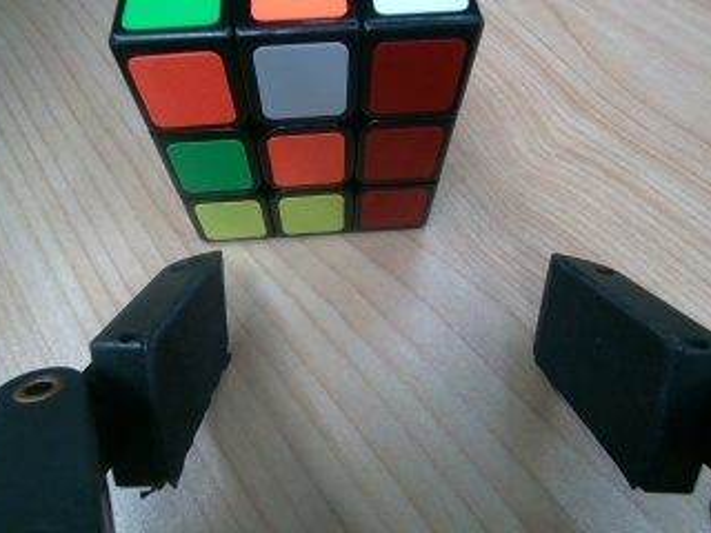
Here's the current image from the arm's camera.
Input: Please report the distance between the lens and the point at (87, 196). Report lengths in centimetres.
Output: 12.2 cm, roughly.
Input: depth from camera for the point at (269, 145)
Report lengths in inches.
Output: About 3.5 in.
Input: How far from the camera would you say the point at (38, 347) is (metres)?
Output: I'd say 0.102 m.
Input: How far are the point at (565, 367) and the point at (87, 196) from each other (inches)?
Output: ~4.6 in
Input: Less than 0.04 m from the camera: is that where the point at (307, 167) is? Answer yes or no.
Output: No.
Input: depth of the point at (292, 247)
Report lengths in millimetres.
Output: The point at (292, 247) sits about 117 mm away.
